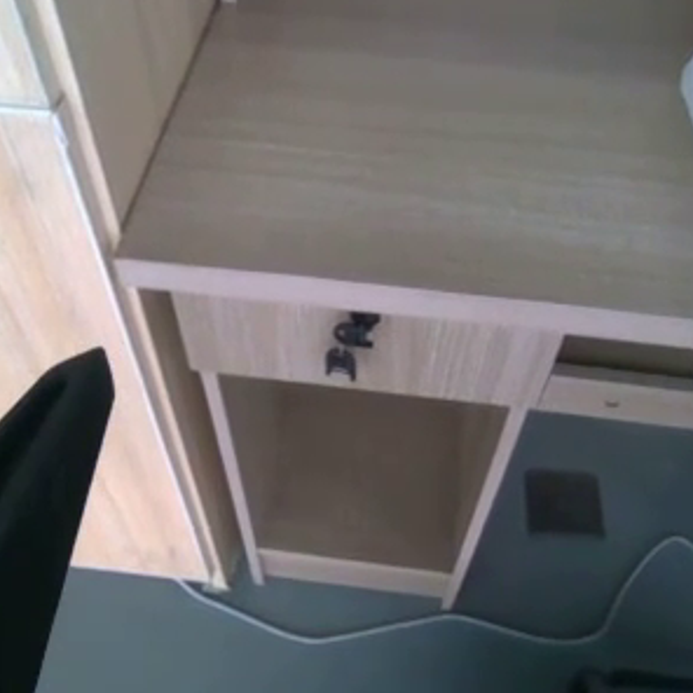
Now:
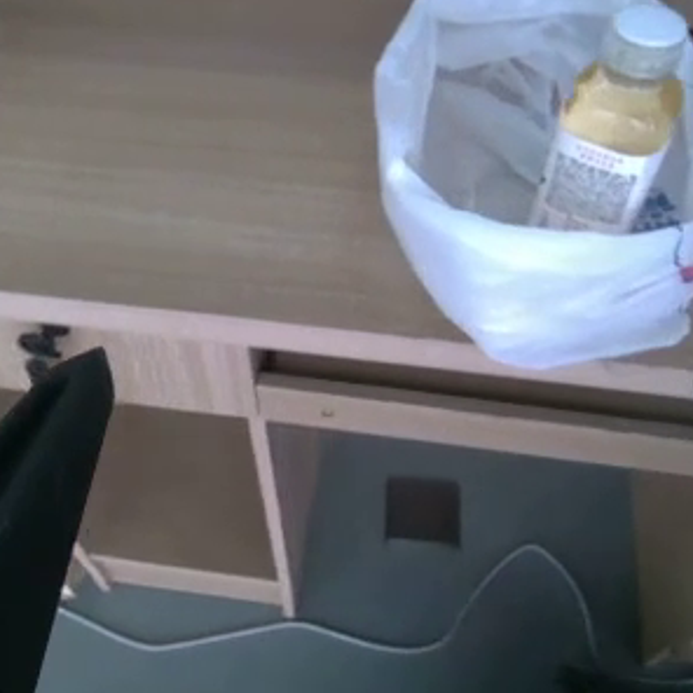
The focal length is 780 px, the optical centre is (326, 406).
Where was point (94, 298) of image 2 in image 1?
[431, 287]
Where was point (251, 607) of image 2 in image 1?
[411, 600]
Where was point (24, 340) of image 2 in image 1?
[338, 330]
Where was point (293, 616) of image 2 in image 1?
[450, 609]
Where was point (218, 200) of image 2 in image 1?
[525, 190]
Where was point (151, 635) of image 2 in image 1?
[309, 628]
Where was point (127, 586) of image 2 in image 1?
[282, 580]
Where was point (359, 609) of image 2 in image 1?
[513, 602]
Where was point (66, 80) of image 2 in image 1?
[334, 71]
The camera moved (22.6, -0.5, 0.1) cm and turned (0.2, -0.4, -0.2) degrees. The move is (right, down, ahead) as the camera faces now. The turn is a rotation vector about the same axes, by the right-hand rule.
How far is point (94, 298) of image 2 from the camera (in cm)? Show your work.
In image 1: (431, 287)
Lens distortion: small
Corrected for the turn = (431, 287) rotated by (-0.2, 0.4, 0.2) degrees = (437, 290)
Shift in x = 437 − 94 = 343 px
Pixels from centre = 437 − 326 = 111 px
Depth = (focal length × move right − pixels from centre × move ahead) ÷ shift = (780 × 22.6 − 111 × 0.1) ÷ 343 = (17628 − 11.1) ÷ 343 = 17616.9 ÷ 343 = 51.4 cm
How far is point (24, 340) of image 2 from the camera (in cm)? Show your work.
In image 1: (338, 330)
Lens distortion: small
Corrected for the turn = (338, 330) rotated by (-0.2, 0.4, 0.2) degrees = (344, 333)
Shift in x = 344 − 24 = 320 px
Pixels from centre = 344 − 326 = 18 px
Depth = (focal length × move right − pixels from centre × move ahead) ÷ shift = (780 × 22.6 − 18 × 0.1) ÷ 320 = (17628 − 1.8) ÷ 320 = 17626.2 ÷ 320 = 55.1 cm
